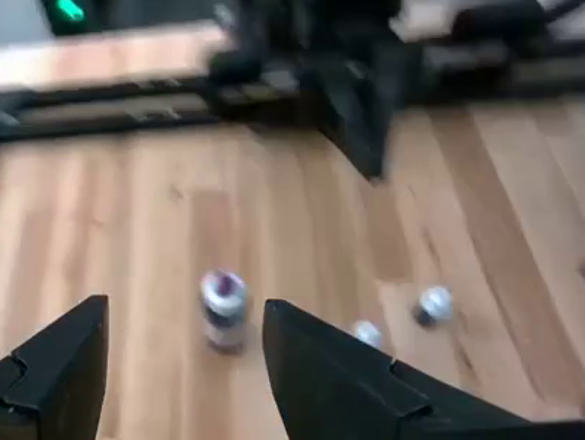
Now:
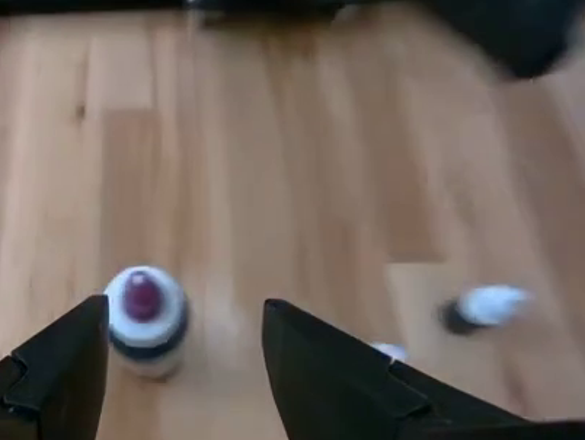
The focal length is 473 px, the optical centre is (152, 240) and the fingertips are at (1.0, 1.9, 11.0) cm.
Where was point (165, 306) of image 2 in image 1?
[236, 292]
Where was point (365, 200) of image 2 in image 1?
[363, 243]
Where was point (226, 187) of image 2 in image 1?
[271, 239]
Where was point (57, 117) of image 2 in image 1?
[163, 197]
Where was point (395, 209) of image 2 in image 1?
[383, 248]
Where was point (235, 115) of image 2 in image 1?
[277, 194]
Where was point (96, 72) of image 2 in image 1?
[187, 168]
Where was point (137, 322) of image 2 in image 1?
[222, 300]
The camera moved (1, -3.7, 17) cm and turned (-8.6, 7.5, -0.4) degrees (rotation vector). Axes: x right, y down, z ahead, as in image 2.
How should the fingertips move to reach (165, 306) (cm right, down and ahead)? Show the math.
Match in image 1: (236, 292)
Lens distortion: small
Corrected for the turn = (236, 292) rotated by (8.6, -7.5, 0.4) degrees = (173, 221)
Shift in y = 221 - 306 = -85 px
Pixels from centre = 221 - 240 = -19 px
Depth = (focal length · move down - pixels from centre · move ahead) / shift = (473 · (-3.7) - (-19) · 17) / (-85) = (-1750.1 - (-323)) / (-85) = -1427.1 / (-85) = 16.8 cm
Right of the camera = (x - centre x) · depth / focal length = (165 - 152) · 16.8 / 473 = 0.5 cm
Down from the camera = (y - centre y) · depth / focal length = (306 - 240) · 16.8 / 473 = 2.3 cm
Offset = (right, down, depth) - fingertips = (0.5, 2.3, 16.8) - (1.0, 1.9, 11.0) = (-0.5, 0.4, 5.8) cm
Would closing now pinch that exact spot? no
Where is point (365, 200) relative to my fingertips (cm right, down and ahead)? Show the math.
Match in image 1: (363, 243)
Lens distortion: small
Corrected for the turn = (363, 243) rotated by (8.6, -7.5, 0.4) degrees = (294, 174)
Shift in x = 294 - 365 = -71 px
Pixels from centre = 294 - 152 = 142 px
Depth = (focal length · move right - pixels from centre · move ahead) / shift = (473 · 1 - 142 · 17) / (-71) = (473 - 2414) / (-71) = -1941 / (-71) = 27.3 cm
Right of the camera = (x - centre x) · depth / focal length = (365 - 152) · 27.3 / 473 = 12.3 cm
Down from the camera = (y - centre y) · depth / focal length = (200 - 240) · 27.3 / 473 = -2.3 cm
Offset = (right, down, depth) - fingertips = (12.3, -2.3, 27.3) - (1.0, 1.9, 11.0) = (11.3, -4.2, 16.3) cm
Would closing now pinch that exact spot? no
